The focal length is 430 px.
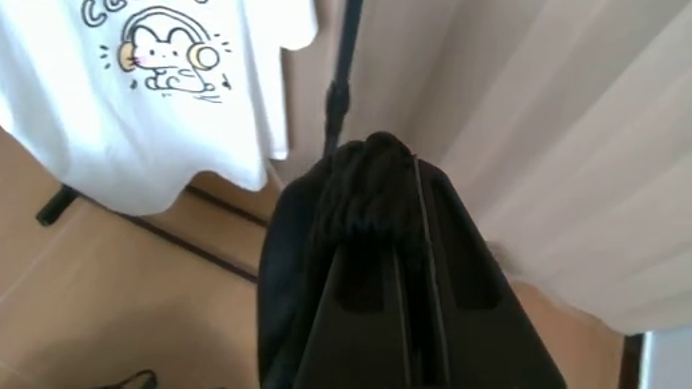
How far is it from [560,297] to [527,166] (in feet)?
2.135

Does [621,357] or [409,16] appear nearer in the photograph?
[409,16]

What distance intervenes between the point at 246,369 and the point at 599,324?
1079 millimetres

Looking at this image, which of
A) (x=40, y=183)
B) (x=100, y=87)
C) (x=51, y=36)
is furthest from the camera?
(x=40, y=183)

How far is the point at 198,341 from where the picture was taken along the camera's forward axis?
3.842 ft

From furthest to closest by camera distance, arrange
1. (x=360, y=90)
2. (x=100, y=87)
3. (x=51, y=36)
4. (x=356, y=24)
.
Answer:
(x=360, y=90)
(x=100, y=87)
(x=51, y=36)
(x=356, y=24)

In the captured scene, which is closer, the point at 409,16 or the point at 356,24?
the point at 356,24

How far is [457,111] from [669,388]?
36.95 inches

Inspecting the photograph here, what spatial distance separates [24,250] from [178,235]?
1.304 ft

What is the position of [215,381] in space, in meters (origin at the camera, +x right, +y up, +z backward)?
(-0.330, -0.478, -1.133)

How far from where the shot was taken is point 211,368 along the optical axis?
1145 mm

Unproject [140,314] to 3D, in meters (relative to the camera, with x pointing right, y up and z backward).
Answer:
(-0.541, -0.319, -1.185)

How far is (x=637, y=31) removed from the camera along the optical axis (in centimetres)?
57.1

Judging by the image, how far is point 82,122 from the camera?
0.693 meters

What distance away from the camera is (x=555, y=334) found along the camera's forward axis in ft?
4.264

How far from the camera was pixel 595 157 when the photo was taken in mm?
785

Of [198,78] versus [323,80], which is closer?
[198,78]

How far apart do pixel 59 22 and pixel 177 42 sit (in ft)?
0.498

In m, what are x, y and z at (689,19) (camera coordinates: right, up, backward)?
(0.442, 0.225, -0.527)

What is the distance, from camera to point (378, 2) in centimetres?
71.6

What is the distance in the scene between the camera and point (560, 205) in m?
0.949

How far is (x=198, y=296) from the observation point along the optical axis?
4.027 feet

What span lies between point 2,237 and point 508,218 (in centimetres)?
136.8
